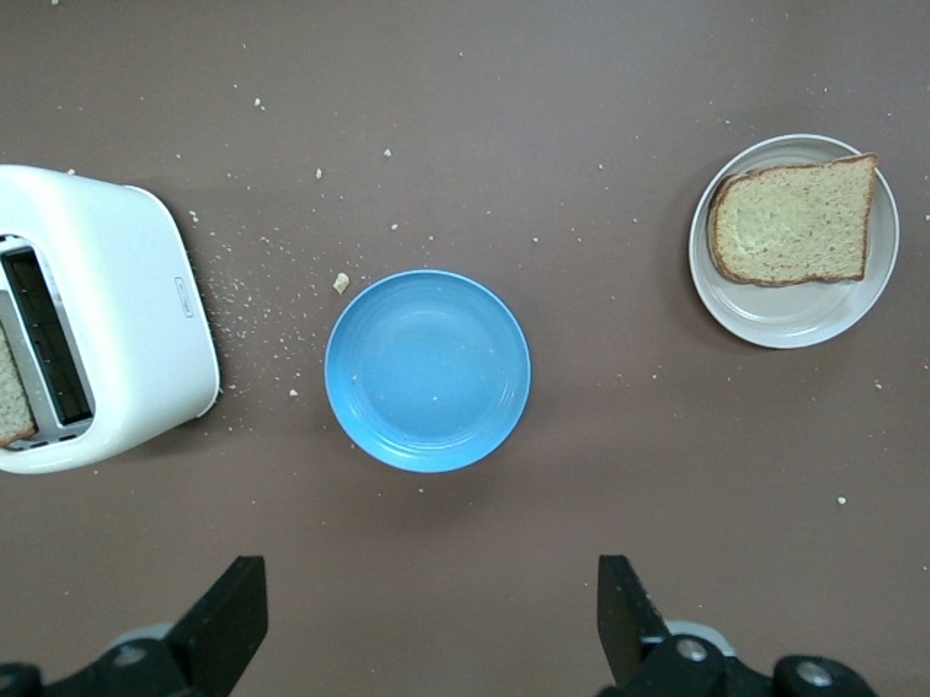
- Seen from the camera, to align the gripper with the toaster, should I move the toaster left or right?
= right
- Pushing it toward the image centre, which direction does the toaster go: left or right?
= right
